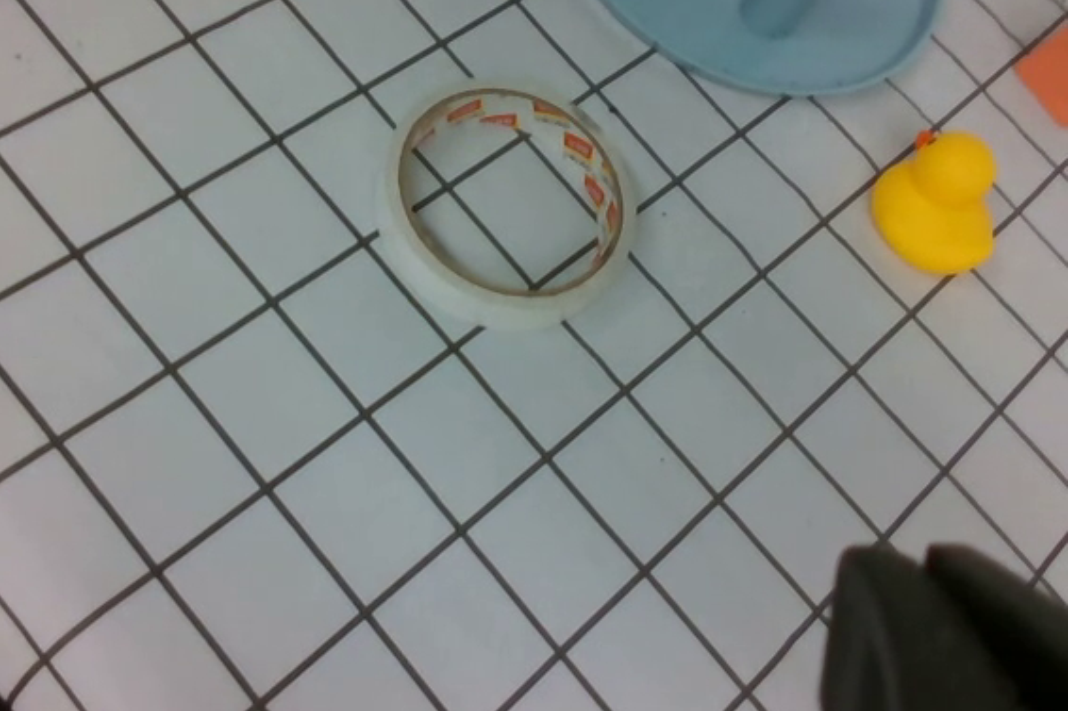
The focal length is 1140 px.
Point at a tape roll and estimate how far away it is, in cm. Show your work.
Position in the image: (563, 131)
Endpoints: (384, 174), (632, 242)
Size in pixels = √((632 − 384)² + (242 − 174)²) = 257 px
Physical size ≈ 9.1 cm
Depth = focal length × physical size / size in pixels = 1140 × 9.1 / 257 = 40.4 cm
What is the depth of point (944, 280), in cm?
45.8
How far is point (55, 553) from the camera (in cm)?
33.1
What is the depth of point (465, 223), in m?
0.409
